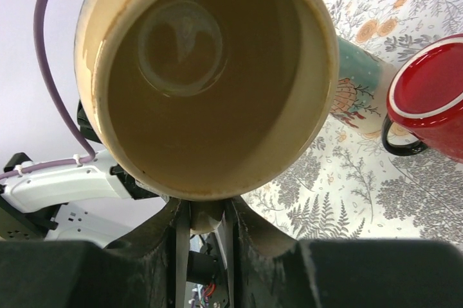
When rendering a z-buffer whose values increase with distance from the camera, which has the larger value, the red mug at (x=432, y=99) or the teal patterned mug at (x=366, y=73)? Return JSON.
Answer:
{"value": "the teal patterned mug"}
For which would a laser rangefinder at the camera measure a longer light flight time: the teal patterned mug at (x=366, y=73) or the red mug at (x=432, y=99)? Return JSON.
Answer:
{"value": "the teal patterned mug"}
